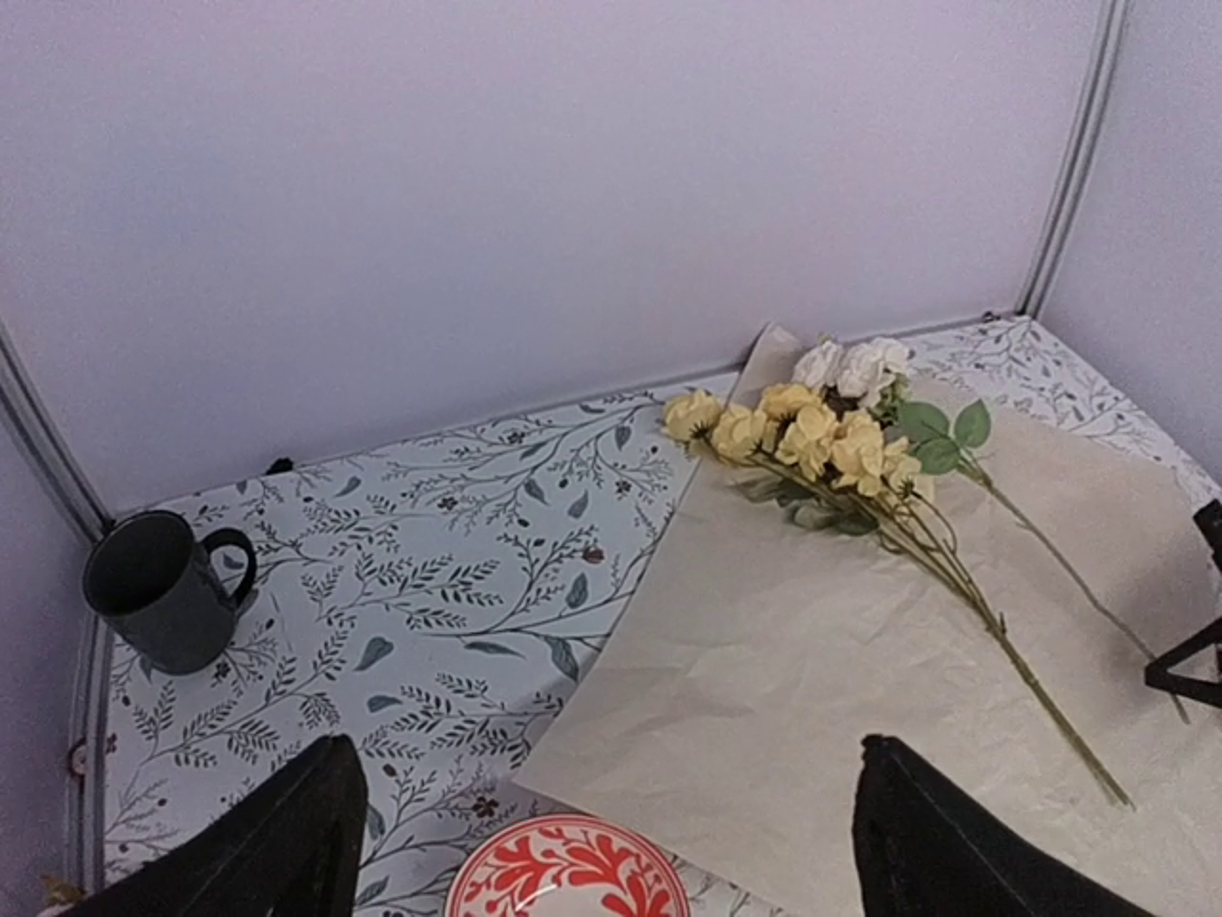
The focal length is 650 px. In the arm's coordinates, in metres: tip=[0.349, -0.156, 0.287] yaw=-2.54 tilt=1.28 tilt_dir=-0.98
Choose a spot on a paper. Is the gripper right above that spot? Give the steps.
Paper: pixel (770, 644)
Where the gripper would land: below the picture
Offset right in the picture ≈ 0.118 m
Offset up in the picture ≈ 0.187 m
Picture right, in the arm's axes = (cos(yaw), sin(yaw)) = (cos(-2.54), sin(-2.54)) = (-0.824, -0.566)
Picture up, in the arm's axes = (-sin(yaw), cos(yaw)) = (0.566, -0.824)
Move = offset right × picture right + offset up × picture up = 0.118 × (-0.824, -0.566) + 0.187 × (0.566, -0.824) = (0.009, -0.221) m
Goal = tip + move = (0.349, -0.156) + (0.009, -0.221) = (0.358, -0.377) m
Distance to move = √(0.009² + (-0.221)²) = 0.221 m
Lined up (within 0.02 m)? 0.221 ≥ 0.02, so no
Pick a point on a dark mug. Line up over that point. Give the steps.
Dark mug: pixel (163, 562)
Where the gripper would land: below the picture
Offset right in the picture ≈ -0.312 m
Offset up in the picture ≈ 0.198 m
Picture right, in the arm's axes = (cos(yaw), sin(yaw)) = (cos(-2.54), sin(-2.54)) = (-0.824, -0.566)
Picture up, in the arm's axes = (-sin(yaw), cos(yaw)) = (0.566, -0.824)
Move = offset right × picture right + offset up × picture up = -0.312 × (-0.824, -0.566) + 0.198 × (0.566, -0.824) = (0.369, 0.013) m
Goal = tip + move = (0.349, -0.156) + (0.369, 0.013) = (0.718, -0.143) m
Distance to move = √(0.369² + 0.013²) = 0.369 m
Lined up already (within 0.02 m)? 0.369 ≥ 0.02, so no
